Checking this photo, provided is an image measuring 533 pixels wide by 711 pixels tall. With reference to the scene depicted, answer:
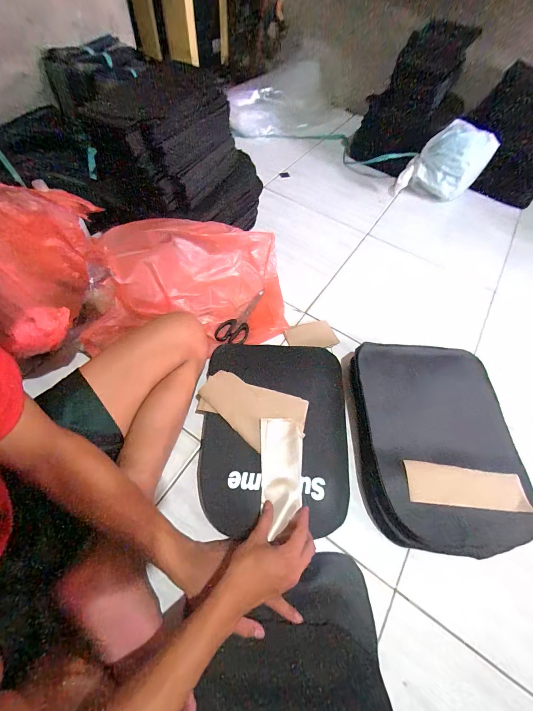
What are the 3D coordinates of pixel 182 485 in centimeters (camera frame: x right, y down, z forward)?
(-15.4, 23.8, 54.6)

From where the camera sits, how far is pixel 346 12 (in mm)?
762

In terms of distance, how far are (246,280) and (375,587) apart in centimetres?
64.6

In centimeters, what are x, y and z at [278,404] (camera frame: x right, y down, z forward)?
(2.2, 9.3, 56.5)

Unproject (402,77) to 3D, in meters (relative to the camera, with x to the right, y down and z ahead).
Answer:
(0.365, -0.749, 0.777)

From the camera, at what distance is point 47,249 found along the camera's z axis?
0.490 metres

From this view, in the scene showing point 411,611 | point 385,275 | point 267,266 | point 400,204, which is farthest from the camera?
point 400,204

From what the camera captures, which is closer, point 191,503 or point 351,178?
point 191,503

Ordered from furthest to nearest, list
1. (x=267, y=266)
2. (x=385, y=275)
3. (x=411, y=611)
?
(x=385, y=275)
(x=267, y=266)
(x=411, y=611)

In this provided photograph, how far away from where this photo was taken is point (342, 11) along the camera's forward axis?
75.0 cm

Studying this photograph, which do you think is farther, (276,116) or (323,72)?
(276,116)

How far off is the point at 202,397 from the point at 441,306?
0.670 m

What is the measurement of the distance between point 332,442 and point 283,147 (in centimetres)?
107.9

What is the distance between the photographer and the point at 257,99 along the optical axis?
0.973 meters

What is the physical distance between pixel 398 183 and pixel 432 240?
269 millimetres

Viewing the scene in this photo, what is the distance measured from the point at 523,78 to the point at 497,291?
0.527 meters

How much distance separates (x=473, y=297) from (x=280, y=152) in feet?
2.770

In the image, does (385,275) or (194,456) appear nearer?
(194,456)

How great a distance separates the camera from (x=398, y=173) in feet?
3.162

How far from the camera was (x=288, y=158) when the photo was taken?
3.617 ft

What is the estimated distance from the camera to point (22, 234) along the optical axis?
45.5 centimetres

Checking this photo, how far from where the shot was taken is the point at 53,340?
1.668 feet

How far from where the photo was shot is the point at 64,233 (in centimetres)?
48.6
